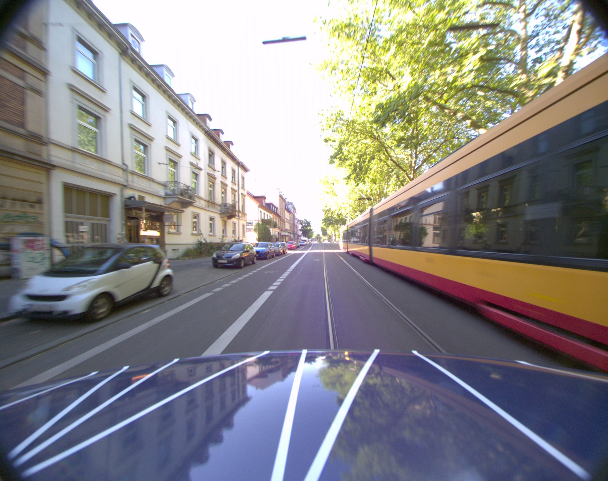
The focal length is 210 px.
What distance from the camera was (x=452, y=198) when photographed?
4207mm

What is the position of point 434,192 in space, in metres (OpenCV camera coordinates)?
(3.00, -1.18, 4.95)

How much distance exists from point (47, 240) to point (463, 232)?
1455cm

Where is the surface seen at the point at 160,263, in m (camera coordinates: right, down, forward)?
(-4.18, 0.60, 6.16)

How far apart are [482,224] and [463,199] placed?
27.8 inches

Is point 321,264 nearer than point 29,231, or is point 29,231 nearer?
point 29,231

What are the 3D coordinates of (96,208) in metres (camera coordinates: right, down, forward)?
(-10.24, -1.67, 10.46)

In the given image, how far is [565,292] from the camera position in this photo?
88.2 inches

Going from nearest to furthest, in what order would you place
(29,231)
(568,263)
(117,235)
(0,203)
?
(568,263) < (0,203) < (29,231) < (117,235)

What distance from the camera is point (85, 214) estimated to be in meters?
9.96

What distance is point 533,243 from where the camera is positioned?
5082 mm

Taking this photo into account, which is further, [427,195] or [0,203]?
[0,203]

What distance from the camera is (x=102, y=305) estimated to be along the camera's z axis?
14.6 feet

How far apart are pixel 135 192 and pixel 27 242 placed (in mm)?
5964

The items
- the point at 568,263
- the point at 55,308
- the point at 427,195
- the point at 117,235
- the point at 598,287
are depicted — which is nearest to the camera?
the point at 598,287

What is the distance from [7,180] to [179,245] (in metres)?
9.43

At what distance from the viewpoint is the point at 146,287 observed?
556 cm

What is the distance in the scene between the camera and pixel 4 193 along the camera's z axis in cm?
715

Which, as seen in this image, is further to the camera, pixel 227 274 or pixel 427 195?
pixel 227 274

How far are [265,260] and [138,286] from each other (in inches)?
530

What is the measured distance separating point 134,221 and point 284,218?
54990mm

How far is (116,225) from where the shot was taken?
1124cm

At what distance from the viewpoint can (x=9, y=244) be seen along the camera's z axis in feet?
23.6
